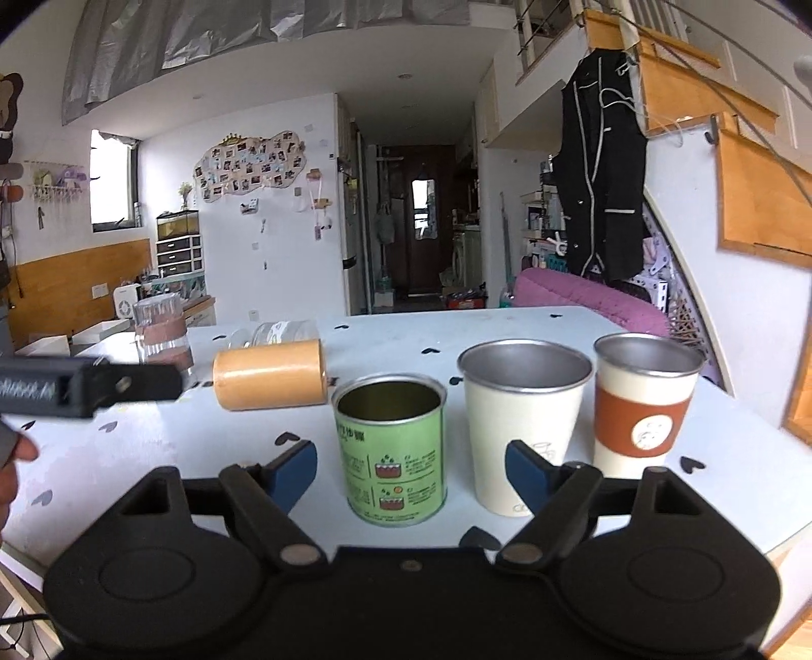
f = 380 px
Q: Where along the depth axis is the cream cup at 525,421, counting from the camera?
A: 0.193 metres.
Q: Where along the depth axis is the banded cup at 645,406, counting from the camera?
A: 0.201 metres.
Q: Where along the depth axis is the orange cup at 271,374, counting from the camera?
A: 0.368 metres.
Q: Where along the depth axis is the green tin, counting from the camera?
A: 0.210 metres.
